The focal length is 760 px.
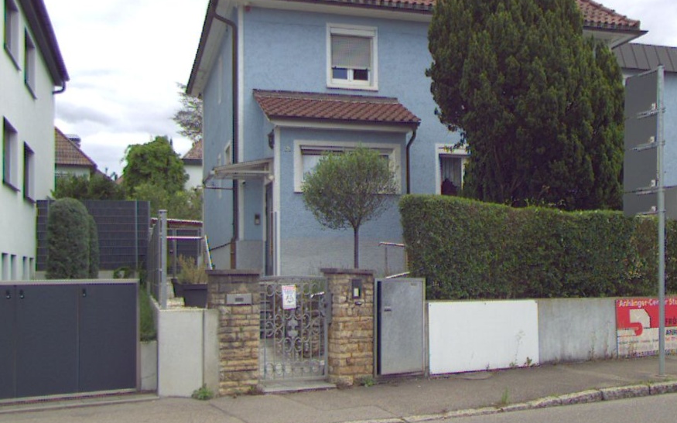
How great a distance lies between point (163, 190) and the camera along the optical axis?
50480 millimetres

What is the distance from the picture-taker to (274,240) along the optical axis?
1648cm

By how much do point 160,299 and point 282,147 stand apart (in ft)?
27.1

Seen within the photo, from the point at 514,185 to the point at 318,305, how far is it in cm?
628

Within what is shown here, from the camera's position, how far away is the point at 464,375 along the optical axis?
964 centimetres

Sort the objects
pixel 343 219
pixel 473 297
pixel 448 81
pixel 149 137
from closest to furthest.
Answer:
pixel 473 297
pixel 448 81
pixel 343 219
pixel 149 137

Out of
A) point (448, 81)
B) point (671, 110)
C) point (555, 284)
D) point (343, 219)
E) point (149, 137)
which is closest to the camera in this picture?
point (555, 284)

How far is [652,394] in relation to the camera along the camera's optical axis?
872 cm

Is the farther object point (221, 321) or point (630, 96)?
point (630, 96)

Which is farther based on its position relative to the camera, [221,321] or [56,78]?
[56,78]

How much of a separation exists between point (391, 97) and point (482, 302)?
890cm

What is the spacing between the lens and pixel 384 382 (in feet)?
30.1

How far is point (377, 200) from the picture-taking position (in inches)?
674

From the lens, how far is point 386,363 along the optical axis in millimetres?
9911

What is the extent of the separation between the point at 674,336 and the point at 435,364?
5019mm

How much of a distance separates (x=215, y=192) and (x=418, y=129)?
5.94 m

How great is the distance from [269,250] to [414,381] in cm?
769

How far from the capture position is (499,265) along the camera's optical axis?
11133mm

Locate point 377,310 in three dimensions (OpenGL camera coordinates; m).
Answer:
(0.51, -1.24, -9.79)

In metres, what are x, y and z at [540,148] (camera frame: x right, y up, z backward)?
(4.00, 1.19, -15.06)

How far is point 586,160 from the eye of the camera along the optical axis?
1386cm

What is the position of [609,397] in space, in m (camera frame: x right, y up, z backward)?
(3.14, -2.08, -8.68)

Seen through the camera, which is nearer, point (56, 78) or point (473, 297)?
point (473, 297)
